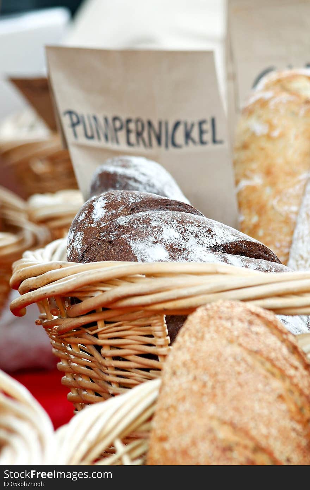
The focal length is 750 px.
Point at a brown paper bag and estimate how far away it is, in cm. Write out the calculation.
Position in the image: (147, 117)
Edge pixels: (47, 54), (232, 170)
Size in pixels = √((232 - 47)² + (170 - 54)²) = 218 px
Actual size ≈ 27.3 cm
Distance = focal length · actual size / size in pixels = 750 · 27.3 / 218 = 93.9 cm
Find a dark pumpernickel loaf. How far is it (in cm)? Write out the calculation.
Position in the image: (153, 232)
Edge pixels: (72, 224), (276, 257)
Size in pixels = √((276 - 72)² + (257 - 224)²) = 207 px
Actual size ≈ 19.7 cm
Distance = focal length · actual size / size in pixels = 750 · 19.7 / 207 = 71.4 cm
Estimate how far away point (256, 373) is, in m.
0.563
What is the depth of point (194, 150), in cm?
92.9
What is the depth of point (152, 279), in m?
0.623
